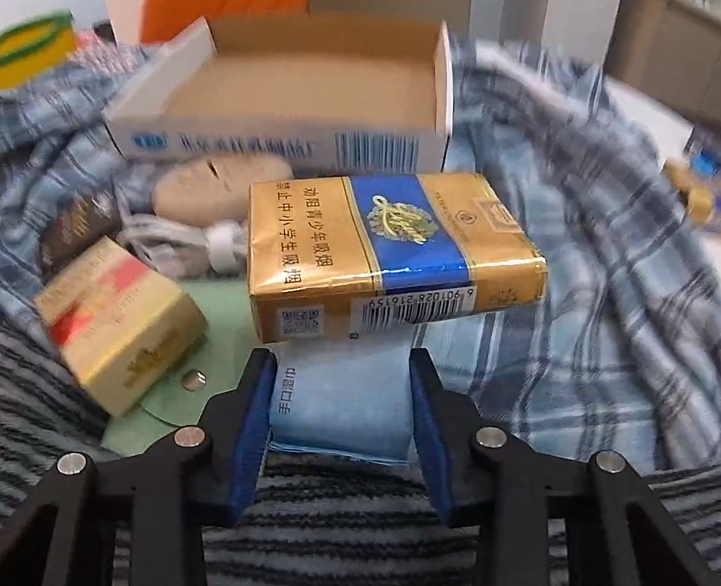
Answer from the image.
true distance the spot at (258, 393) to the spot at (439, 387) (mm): 45
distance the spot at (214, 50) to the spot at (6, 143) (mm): 233
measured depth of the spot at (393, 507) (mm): 105
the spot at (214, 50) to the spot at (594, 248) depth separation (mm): 148
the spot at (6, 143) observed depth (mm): 226
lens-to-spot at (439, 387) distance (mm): 100
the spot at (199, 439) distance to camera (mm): 75
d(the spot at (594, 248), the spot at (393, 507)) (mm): 179
